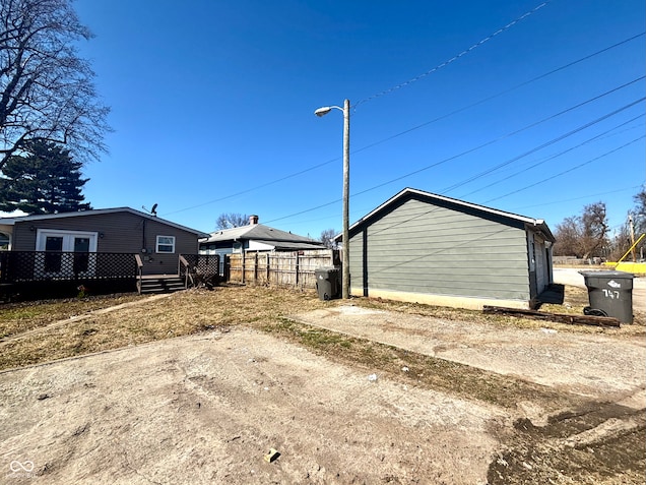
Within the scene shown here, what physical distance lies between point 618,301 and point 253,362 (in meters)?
8.55

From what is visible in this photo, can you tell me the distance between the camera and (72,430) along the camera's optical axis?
258 centimetres

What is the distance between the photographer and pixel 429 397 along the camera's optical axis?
3.20 meters

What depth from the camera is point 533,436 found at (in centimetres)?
248

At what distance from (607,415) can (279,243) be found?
2262 cm

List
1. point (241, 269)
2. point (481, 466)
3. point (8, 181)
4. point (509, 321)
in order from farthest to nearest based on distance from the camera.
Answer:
point (8, 181)
point (241, 269)
point (509, 321)
point (481, 466)

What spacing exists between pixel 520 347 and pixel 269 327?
5111 millimetres

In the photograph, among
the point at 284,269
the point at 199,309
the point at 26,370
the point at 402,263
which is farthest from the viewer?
the point at 284,269

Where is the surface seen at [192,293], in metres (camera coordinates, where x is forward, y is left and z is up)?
(12.51, 5.90, -2.29)

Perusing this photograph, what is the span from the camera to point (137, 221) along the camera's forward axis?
15636 mm

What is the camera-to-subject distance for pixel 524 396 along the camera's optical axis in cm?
323

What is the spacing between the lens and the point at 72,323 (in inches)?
274

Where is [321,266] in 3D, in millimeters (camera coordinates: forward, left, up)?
(12109, 72, -1065)

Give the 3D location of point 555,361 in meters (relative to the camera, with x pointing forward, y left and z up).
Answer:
(4.35, -3.64, -1.86)

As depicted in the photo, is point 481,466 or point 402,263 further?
point 402,263

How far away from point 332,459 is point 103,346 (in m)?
5.16

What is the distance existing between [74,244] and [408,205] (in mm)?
16084

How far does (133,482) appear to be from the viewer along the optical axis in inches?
77.4

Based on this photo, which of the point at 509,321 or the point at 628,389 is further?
the point at 509,321

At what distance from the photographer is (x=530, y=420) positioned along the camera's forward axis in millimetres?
2724

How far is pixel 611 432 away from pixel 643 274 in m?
27.7

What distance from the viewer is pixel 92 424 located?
2.68 meters

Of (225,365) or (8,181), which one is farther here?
(8,181)
